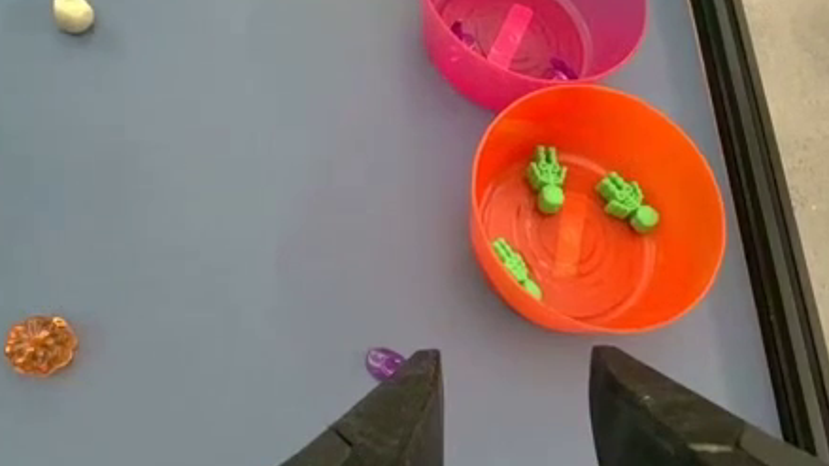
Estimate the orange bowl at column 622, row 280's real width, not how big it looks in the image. approximately 11.5 cm
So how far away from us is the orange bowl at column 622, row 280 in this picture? approximately 30.4 cm
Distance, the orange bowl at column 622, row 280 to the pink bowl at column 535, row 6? approximately 16.6 cm
